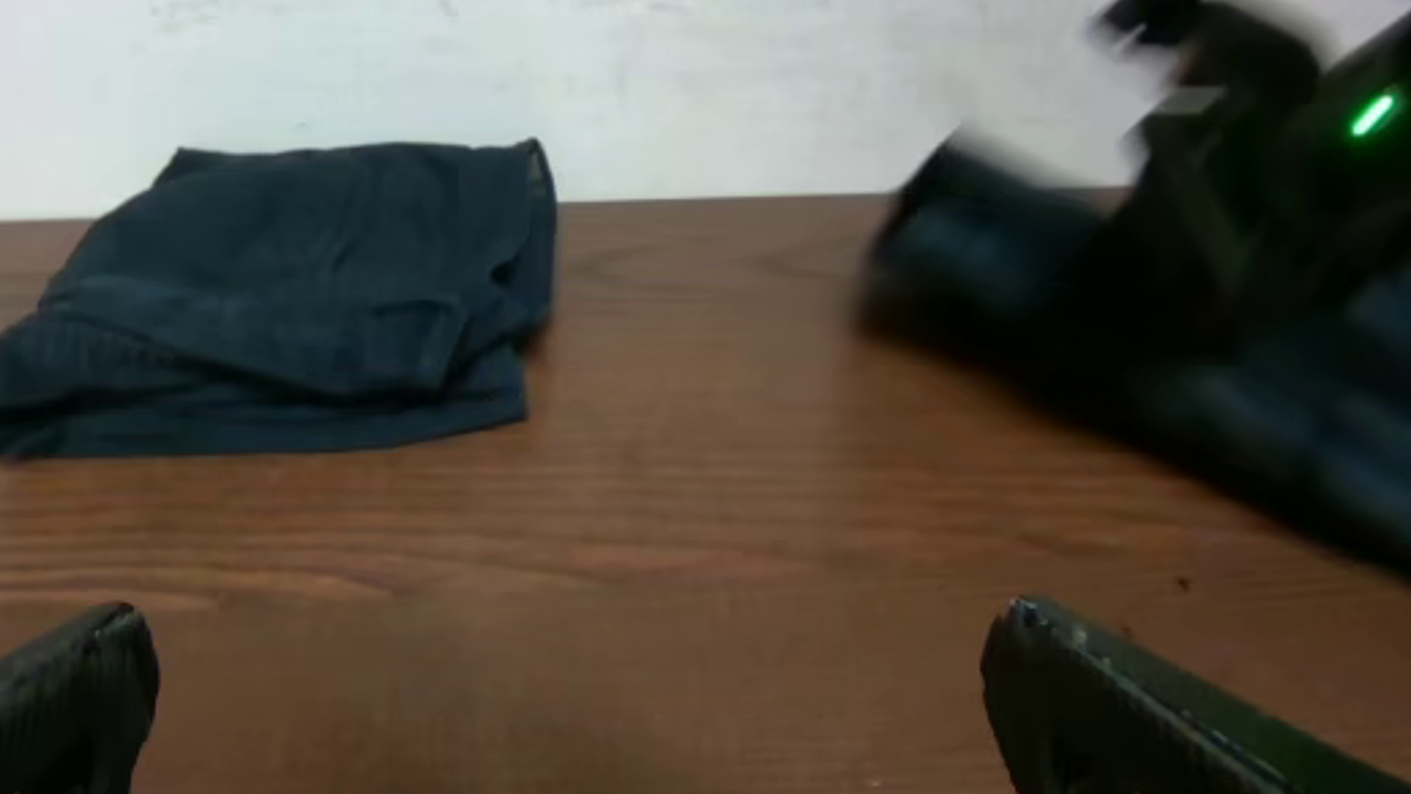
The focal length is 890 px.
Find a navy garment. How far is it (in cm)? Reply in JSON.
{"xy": [290, 309], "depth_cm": 38.0}
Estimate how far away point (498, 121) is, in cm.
57.9
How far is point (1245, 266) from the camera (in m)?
0.273
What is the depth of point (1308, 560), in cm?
33.1
